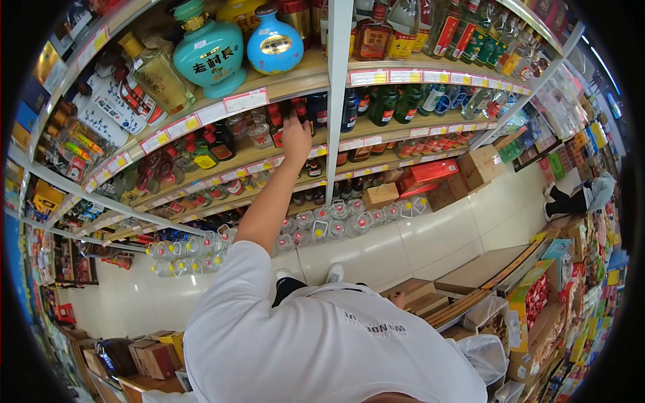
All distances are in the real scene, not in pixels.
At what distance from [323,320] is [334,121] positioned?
1.496ft

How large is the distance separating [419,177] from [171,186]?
3.970 ft

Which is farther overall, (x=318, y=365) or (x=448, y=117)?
(x=448, y=117)

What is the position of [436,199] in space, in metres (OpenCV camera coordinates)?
(0.927, -0.025, 1.485)

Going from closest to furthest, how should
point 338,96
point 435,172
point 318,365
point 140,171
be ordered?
point 318,365, point 338,96, point 140,171, point 435,172

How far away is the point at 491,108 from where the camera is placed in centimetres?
64.9

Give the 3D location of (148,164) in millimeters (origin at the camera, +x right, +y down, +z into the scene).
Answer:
(-634, -141, 551)

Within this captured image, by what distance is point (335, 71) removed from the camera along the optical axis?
34.1cm

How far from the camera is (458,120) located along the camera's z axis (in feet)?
2.299

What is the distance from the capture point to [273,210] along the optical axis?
0.436 metres

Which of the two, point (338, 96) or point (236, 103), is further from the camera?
point (338, 96)

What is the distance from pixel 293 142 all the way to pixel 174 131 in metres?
0.292

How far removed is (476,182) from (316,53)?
3.792ft

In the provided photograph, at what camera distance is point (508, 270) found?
2.470 feet

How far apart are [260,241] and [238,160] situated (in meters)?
0.354

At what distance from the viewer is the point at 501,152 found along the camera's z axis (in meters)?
1.667

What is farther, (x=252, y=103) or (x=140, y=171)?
(x=140, y=171)

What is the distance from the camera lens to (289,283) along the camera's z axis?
932mm

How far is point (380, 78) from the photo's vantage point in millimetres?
387

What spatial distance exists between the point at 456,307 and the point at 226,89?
1.185 metres

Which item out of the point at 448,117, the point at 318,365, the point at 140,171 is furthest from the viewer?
the point at 448,117

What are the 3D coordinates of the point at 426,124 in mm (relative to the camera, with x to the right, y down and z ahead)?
(408, -303, 685)

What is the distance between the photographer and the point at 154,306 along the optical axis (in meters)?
1.409
